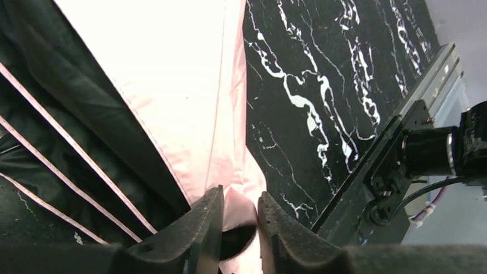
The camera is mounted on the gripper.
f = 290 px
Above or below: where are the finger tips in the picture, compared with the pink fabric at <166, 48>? below
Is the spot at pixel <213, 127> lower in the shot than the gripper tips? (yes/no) no
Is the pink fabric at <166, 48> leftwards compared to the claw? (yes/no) yes
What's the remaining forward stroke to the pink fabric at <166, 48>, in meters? 0.058
